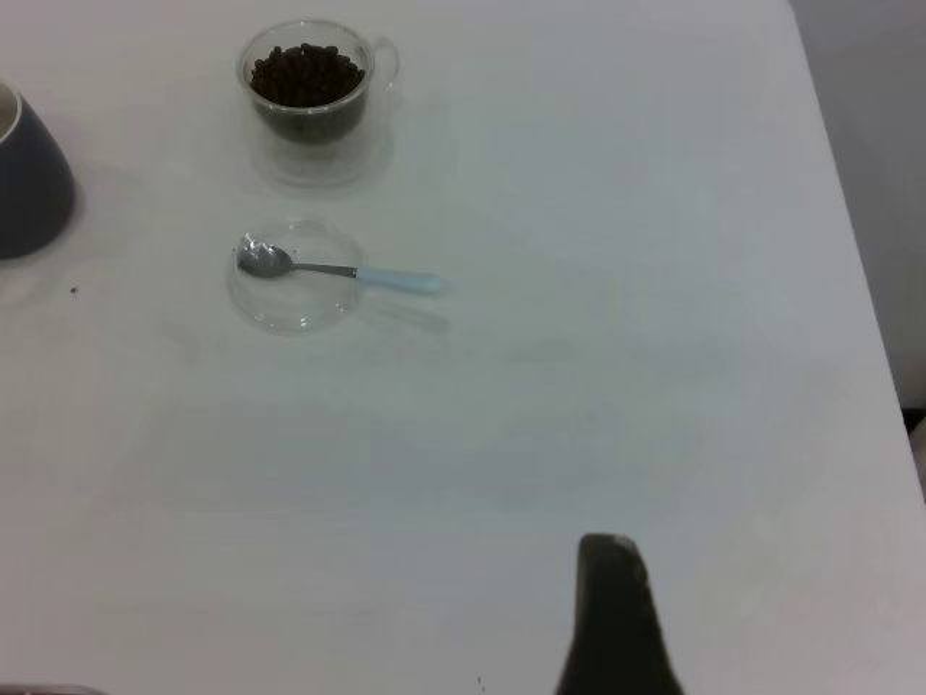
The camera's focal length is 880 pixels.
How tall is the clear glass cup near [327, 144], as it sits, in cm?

6.7 cm

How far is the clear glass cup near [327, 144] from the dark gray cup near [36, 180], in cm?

17.8 cm

